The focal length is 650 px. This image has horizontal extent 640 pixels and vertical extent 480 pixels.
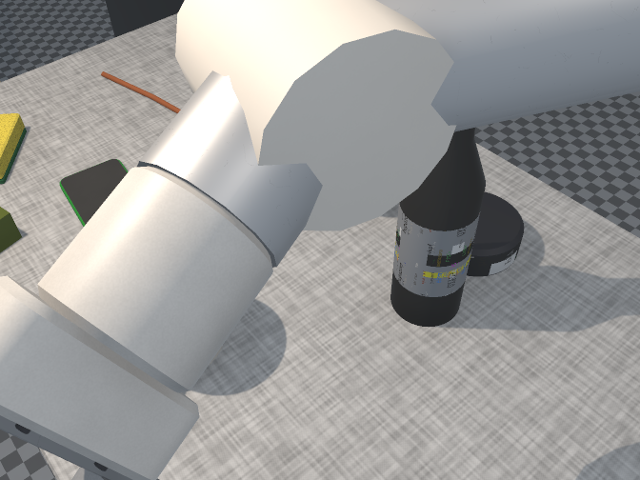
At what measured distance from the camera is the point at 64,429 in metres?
0.200

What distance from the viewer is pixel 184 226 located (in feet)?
0.678

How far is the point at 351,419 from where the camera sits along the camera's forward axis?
0.494 m

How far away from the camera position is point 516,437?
1.582 feet

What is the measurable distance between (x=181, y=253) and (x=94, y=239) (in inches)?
1.17

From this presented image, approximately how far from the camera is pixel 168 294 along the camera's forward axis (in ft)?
0.665

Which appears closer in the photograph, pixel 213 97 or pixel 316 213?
pixel 213 97

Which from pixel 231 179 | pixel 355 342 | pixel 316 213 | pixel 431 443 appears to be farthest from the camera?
pixel 355 342

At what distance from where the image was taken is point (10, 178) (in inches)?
27.59

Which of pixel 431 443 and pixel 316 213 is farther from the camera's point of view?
pixel 431 443

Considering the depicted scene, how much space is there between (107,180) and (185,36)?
17.93 inches

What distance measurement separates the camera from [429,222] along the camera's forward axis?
0.467m

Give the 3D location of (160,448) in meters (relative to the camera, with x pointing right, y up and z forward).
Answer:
(-0.056, -0.074, 0.228)

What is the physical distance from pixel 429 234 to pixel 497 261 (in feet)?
0.414

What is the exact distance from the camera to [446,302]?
53.2cm

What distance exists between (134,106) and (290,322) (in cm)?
38.8

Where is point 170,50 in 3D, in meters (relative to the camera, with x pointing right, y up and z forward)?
(-0.205, 0.259, 0.881)

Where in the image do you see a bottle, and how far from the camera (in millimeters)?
[438,236], 474 millimeters
